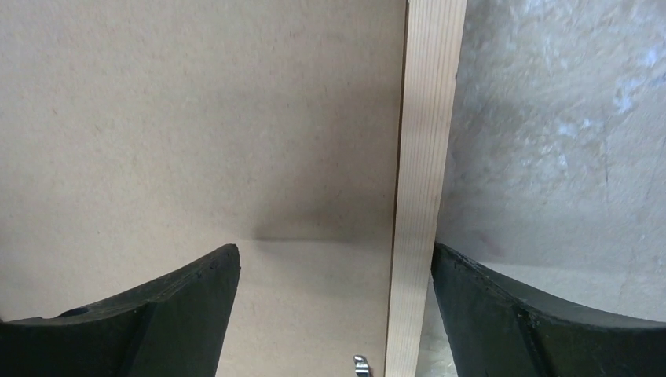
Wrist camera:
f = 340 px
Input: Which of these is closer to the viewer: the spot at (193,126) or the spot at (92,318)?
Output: the spot at (92,318)
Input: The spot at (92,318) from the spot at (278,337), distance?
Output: 15.5 cm
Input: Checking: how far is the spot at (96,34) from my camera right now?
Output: 13.9 cm
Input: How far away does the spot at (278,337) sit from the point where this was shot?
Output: 20.7 cm
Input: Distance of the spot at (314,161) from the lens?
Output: 14.6 cm
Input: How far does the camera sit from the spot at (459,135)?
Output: 12.5 cm
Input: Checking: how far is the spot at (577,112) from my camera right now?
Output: 11.2 cm
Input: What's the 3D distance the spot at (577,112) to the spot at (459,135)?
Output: 3.8 cm
